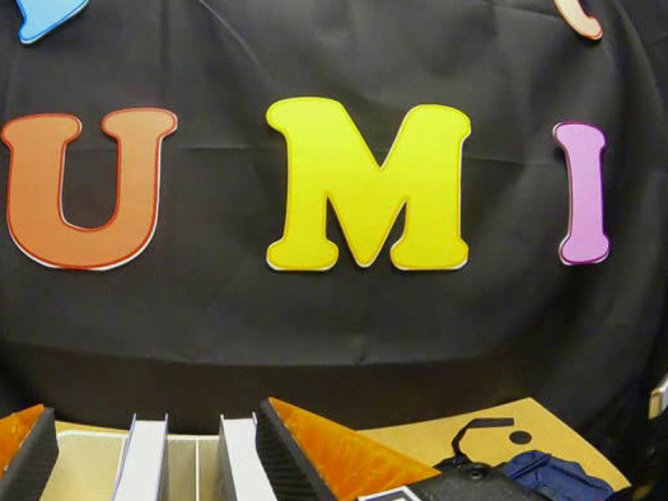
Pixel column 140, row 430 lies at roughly 26.7 cm from the camera.
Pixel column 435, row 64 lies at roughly 57.0 cm from the camera.
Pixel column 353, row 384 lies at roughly 61.8 cm from the camera.
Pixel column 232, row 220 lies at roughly 53.7 cm from the camera.
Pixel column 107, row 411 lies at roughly 54.1 cm from the camera.
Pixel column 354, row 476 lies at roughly 10.2 cm from the camera.
